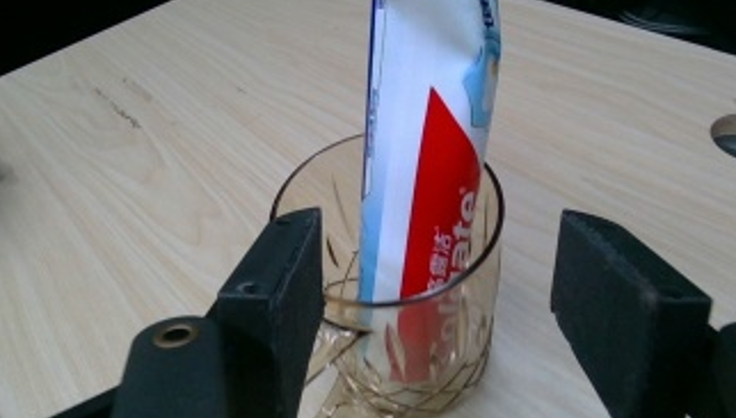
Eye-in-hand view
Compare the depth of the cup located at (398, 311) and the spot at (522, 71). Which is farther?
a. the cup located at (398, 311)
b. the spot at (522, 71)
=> b. the spot at (522, 71)
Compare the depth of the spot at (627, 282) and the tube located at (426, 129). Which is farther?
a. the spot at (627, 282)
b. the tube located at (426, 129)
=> b. the tube located at (426, 129)
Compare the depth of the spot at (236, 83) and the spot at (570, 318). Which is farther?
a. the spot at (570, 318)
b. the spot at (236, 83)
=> b. the spot at (236, 83)
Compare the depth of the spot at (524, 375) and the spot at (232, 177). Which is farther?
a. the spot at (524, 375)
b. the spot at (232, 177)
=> b. the spot at (232, 177)
